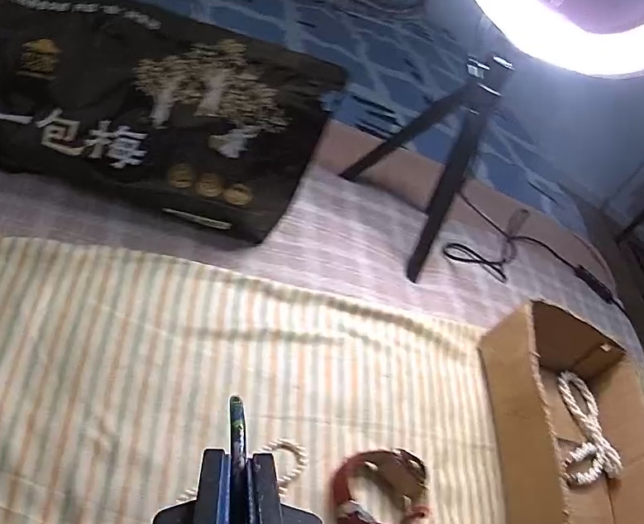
The range from the camera to the spot at pixel x=394, y=225 is 485 mm.
The estimated depth of the spot at pixel x=153, y=184 from the camera is 330 mm.
The real-world distance between the spot at pixel x=483, y=69 and the spot at pixel x=14, y=246 is approximately 364 mm.
The spot at pixel x=14, y=246 is at a depth of 267 mm.
The spot at pixel x=134, y=88 is at a depth of 293 mm.
